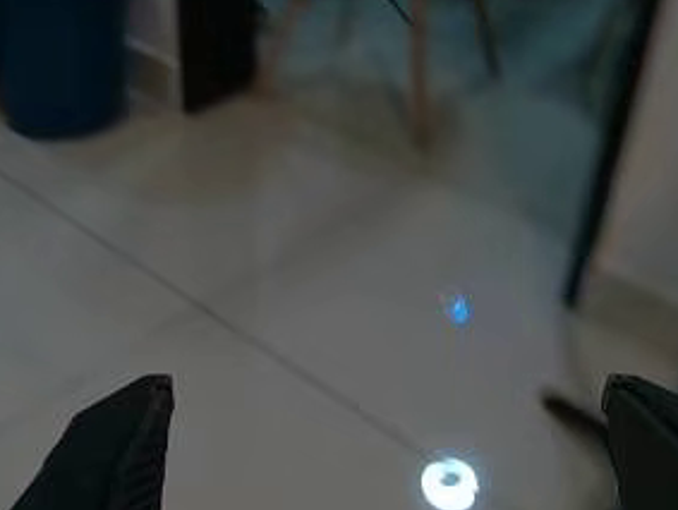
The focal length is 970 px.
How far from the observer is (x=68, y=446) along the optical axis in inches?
3.57

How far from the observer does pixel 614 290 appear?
1189 mm

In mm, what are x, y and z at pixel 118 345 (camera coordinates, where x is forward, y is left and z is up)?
(1149, 261, -108)

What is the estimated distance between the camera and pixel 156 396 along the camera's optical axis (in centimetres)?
10.1

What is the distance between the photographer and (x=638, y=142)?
3.573 ft

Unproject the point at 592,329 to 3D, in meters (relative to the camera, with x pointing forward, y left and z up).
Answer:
(1.224, -0.311, -0.092)

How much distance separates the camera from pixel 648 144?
108.4cm

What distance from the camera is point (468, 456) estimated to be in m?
1.05

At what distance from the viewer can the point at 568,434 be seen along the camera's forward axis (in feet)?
3.55

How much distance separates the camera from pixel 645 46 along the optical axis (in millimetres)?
1042

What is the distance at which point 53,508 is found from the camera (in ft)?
0.25
